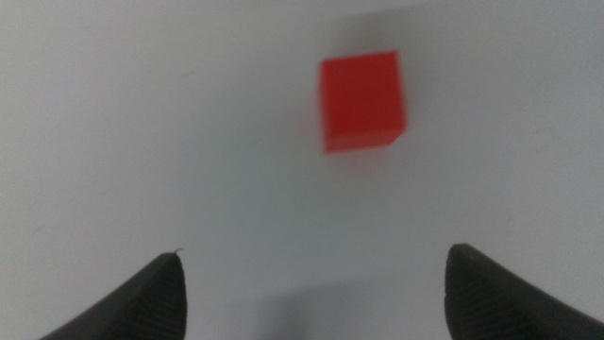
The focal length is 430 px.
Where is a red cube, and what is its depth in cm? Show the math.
Position in the image: (361, 83)
Opposite edges: (321, 106), (403, 96)
Span in pixels = sqrt((403 - 321)^2 + (106 - 96)^2) = 83 px
Real span: about 5.0 cm
Depth = focal length * real span / span in pixels = 430 * 5.0 / 83 = 25.9 cm
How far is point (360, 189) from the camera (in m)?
0.31
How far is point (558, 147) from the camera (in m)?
0.32
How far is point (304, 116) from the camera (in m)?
0.32
